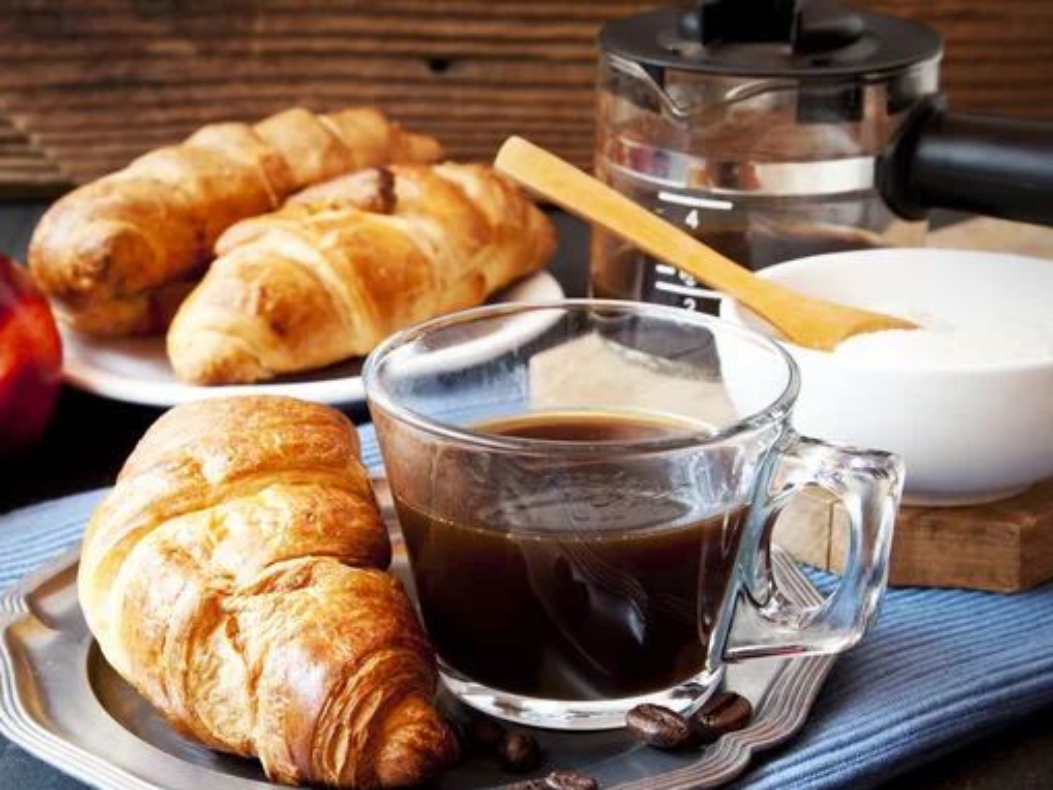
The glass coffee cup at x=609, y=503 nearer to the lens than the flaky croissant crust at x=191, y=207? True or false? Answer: true
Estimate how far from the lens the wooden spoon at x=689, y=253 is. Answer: I'd estimate 651 millimeters.
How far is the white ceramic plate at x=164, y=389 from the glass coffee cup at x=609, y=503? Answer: approx 231 millimeters
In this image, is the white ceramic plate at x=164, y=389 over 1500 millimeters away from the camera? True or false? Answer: false
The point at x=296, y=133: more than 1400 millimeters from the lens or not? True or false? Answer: false
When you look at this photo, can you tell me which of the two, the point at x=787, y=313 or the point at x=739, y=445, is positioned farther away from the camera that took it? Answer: The point at x=787, y=313 sits farther back.
